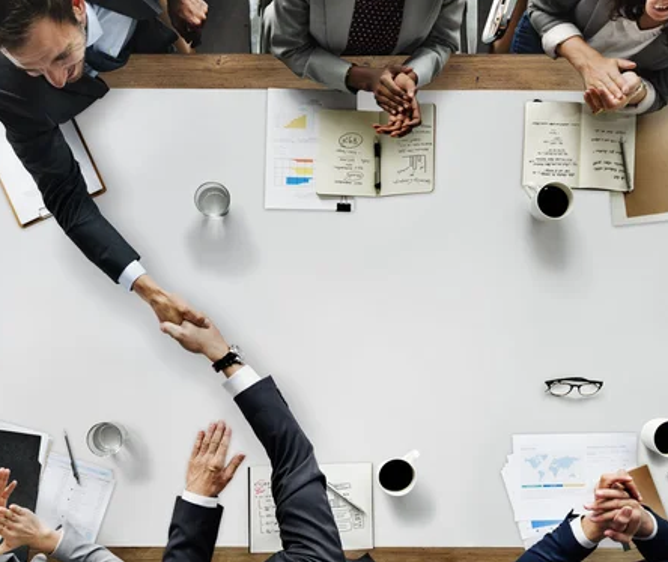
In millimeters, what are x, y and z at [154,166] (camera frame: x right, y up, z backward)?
(-467, 297, -1675)

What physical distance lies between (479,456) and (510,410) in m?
0.14

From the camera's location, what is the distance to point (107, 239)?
5.13ft

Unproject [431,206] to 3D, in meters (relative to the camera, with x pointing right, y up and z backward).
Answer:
(0.25, 0.19, -1.67)

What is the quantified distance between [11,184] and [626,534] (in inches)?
69.1

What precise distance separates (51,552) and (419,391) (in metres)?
0.97

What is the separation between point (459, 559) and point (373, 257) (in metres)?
0.78

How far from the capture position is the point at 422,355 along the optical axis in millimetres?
1612

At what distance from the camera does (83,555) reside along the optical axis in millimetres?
1474

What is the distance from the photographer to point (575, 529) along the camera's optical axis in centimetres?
144

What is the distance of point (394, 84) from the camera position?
159 cm

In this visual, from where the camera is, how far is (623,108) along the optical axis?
65.4 inches

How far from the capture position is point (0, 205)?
5.45 feet

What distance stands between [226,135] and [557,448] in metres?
1.16

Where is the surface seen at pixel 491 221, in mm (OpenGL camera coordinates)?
(408, 153, -1664)

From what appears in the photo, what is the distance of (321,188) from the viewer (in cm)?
166

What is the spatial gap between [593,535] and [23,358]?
145 cm

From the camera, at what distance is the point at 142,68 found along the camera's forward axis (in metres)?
1.70
